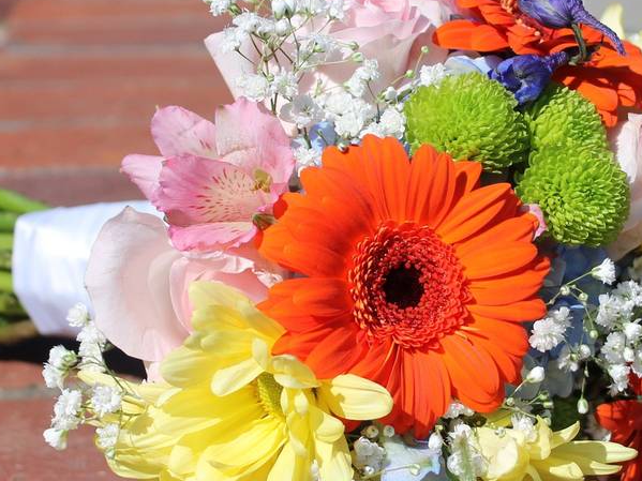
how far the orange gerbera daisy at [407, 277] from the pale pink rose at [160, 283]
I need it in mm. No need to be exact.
80 millimeters
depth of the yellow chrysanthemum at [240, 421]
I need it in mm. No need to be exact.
560 millimeters
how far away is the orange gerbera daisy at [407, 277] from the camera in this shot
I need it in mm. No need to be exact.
567 millimeters
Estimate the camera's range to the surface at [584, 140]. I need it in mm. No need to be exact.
585 millimeters
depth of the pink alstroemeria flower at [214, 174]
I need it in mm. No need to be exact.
568 millimeters
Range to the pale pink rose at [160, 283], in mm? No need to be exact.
578 millimeters
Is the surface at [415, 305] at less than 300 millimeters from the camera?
nope
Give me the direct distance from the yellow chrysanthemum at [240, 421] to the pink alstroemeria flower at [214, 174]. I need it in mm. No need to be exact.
78 millimeters
